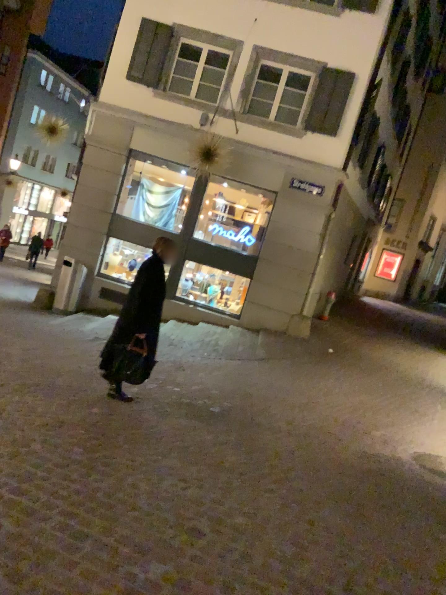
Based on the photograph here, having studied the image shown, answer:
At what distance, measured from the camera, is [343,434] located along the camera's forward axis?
489cm

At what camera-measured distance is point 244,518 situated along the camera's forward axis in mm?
2822

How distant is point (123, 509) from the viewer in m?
2.62

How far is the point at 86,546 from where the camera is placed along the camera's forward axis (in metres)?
2.23

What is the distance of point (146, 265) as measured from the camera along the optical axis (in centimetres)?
438

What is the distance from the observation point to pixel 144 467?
10.5ft

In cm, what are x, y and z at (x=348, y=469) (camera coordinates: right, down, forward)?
(102, 144, 400)

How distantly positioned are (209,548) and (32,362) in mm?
3136

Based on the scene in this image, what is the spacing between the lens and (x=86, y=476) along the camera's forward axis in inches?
114

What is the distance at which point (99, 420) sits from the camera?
12.6ft

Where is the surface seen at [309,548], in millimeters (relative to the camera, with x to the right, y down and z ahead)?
(466, 1384, 2666)

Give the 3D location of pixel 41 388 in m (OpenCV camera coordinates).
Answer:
(-1.57, 0.84, 4.30)

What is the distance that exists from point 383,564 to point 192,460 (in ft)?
4.51

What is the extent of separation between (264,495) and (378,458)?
173 centimetres

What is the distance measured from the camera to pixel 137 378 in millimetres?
4531
